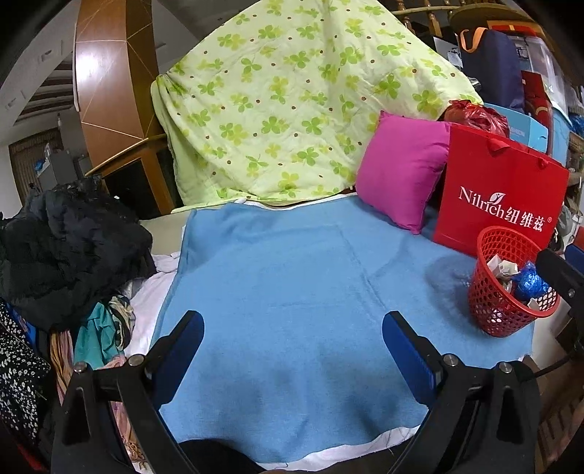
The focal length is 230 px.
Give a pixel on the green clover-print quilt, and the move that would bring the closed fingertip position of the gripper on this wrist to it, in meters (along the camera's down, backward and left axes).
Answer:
[292, 98], offset (-0.776, -0.780, -0.004)

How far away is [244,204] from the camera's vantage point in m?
0.82

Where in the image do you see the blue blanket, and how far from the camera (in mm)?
[292, 276], 546 mm

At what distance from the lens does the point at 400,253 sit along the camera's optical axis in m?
0.53

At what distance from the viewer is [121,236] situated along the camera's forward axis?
50.5 centimetres

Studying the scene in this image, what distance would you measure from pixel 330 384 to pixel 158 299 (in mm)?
516

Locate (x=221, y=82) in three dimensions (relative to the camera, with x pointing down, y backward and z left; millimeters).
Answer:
(-822, -834, 342)

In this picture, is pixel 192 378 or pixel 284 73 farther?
pixel 284 73

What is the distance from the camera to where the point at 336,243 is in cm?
61.7

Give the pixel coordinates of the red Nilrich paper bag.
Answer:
(500,198)

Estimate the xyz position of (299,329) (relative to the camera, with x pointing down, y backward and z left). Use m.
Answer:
(0.154, -0.417, -0.015)

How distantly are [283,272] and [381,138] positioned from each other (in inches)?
22.69

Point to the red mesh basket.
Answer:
[490,310]

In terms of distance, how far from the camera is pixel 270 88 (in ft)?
2.87

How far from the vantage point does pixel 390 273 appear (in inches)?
19.10

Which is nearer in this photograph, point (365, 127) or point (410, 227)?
point (410, 227)

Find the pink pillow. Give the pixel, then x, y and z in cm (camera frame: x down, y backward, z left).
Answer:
(401, 171), at (-23.4, -57.7, -32.6)

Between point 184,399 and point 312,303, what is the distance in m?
0.33

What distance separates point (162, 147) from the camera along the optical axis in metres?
0.91

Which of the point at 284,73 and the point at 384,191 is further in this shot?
the point at 284,73

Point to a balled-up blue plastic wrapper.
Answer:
(529, 279)

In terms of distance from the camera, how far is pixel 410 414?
0.23 meters

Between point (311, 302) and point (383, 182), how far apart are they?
0.45m
